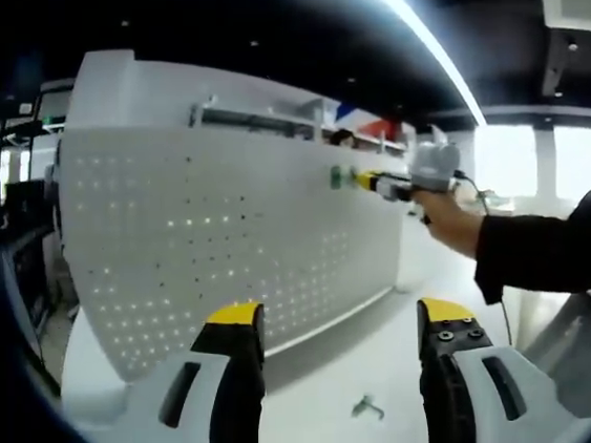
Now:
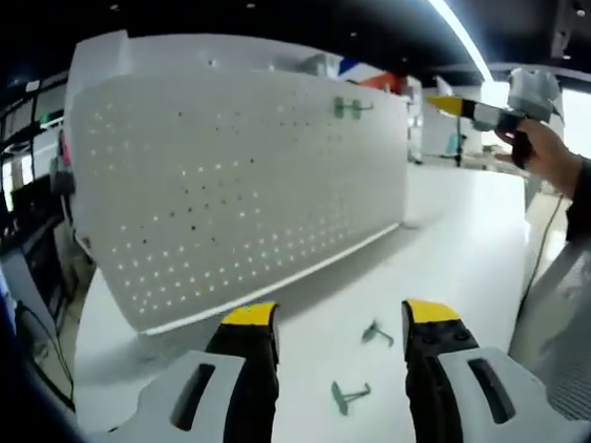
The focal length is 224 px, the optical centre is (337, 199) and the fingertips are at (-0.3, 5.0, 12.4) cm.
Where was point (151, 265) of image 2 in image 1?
[135, 312]
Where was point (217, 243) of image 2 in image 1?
[204, 299]
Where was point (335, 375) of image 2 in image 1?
out of view
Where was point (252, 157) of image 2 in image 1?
[244, 214]
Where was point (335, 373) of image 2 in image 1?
[326, 441]
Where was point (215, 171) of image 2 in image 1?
[206, 225]
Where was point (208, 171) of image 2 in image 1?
[198, 225]
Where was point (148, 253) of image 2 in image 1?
[133, 300]
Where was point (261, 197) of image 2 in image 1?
[252, 255]
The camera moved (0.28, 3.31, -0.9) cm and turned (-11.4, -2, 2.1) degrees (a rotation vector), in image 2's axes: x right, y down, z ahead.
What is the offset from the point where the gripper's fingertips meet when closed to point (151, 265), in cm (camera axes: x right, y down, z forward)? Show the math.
Match in image 1: (135, 312)
Lens distortion: too large to triangulate
Depth: about 21.6 cm
Right of the camera: about -25.2 cm
Down from the camera: about 8.9 cm
From the fingertips = (right, down, depth) - fingertips = (-25.2, 8.9, 21.6) - (-0.3, 5.0, 12.4) = (-24.9, 3.9, 9.2) cm
Between the fingers? no
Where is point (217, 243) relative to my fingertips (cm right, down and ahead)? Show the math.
Match in image 1: (204, 299)
Lens distortion: too large to triangulate
Depth: about 28.7 cm
Right of the camera: about -17.3 cm
Down from the camera: about 6.3 cm
From the fingertips = (right, down, depth) - fingertips = (-17.3, 6.3, 28.7) - (-0.3, 5.0, 12.4) = (-17.0, 1.3, 16.3) cm
Between the fingers? no
